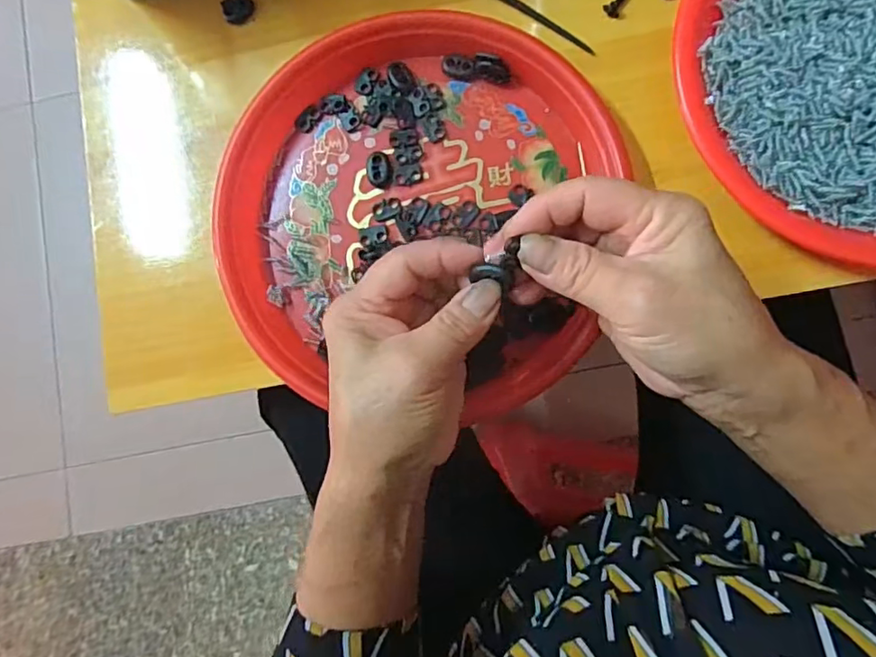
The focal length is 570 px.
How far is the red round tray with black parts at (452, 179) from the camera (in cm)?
33.7
